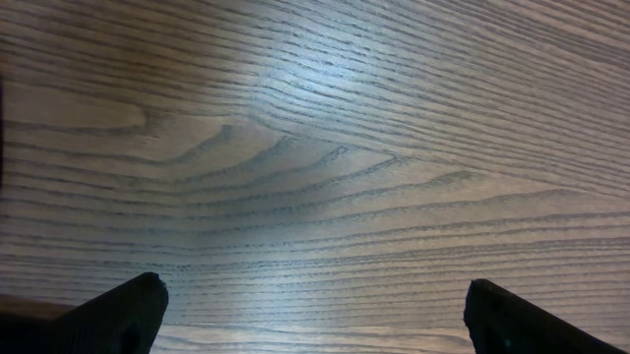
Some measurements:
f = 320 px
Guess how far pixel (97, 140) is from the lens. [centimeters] 14.7 cm
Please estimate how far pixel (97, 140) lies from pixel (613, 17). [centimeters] 29.1 cm
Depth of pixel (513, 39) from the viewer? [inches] 7.0 in
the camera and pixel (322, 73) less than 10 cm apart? no
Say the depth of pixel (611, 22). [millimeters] 188 mm
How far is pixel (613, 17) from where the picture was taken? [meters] 0.188 m
